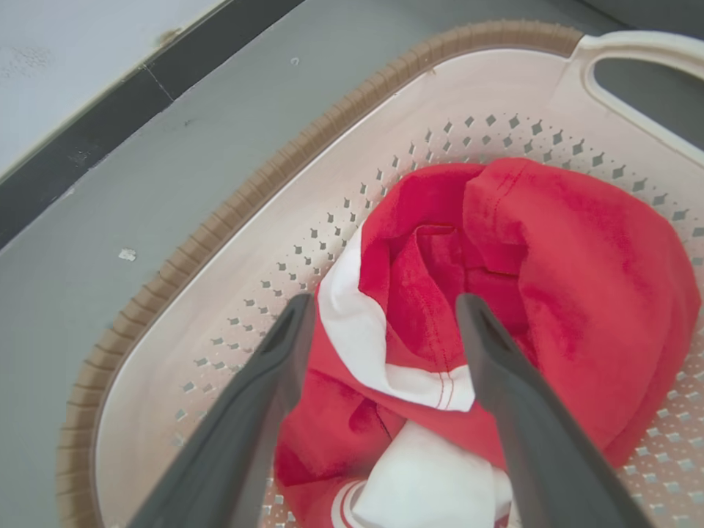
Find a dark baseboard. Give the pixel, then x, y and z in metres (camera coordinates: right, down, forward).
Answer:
(72,158), at (-0.282, -0.107, 0.388)

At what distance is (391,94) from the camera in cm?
19.2

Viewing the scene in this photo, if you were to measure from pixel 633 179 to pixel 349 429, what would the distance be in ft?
0.63

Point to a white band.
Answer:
(358,333)

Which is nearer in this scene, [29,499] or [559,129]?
[559,129]

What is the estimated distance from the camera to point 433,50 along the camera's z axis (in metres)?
0.17

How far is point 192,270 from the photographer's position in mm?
181

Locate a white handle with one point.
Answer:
(695,65)

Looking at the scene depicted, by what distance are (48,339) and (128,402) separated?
212mm

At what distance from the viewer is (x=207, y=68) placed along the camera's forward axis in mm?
416

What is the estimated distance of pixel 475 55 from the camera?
0.17 meters

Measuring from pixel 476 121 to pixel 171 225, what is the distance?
287 millimetres

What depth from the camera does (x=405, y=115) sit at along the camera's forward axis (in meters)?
0.20

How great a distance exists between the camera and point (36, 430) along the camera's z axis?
11.98 inches

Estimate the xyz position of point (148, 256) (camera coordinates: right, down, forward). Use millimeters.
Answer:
(-184, -7, 345)

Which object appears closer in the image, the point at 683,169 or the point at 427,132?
the point at 683,169

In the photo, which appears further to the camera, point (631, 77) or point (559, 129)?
point (631, 77)

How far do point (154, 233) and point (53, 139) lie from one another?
141 millimetres

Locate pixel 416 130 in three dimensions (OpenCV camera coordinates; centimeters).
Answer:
(3.8, -8.0, 21.2)

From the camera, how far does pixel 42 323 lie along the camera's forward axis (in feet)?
1.11
